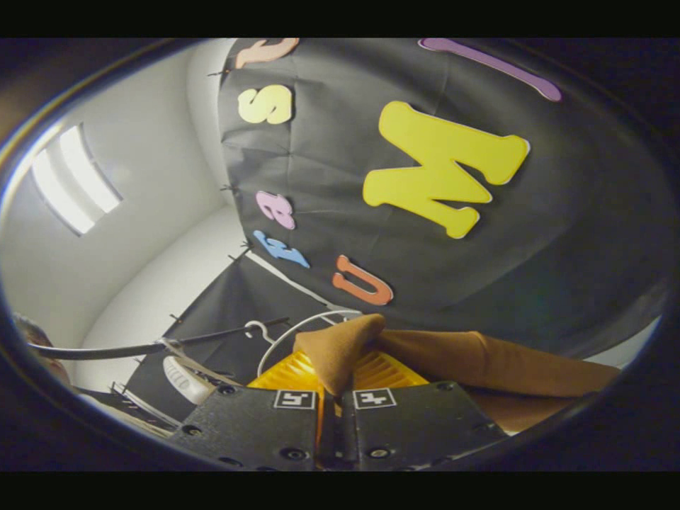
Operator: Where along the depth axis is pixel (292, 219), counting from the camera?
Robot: 0.736 m
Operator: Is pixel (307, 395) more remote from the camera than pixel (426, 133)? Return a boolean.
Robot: False
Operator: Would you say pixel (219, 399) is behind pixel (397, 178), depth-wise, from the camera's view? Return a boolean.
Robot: False
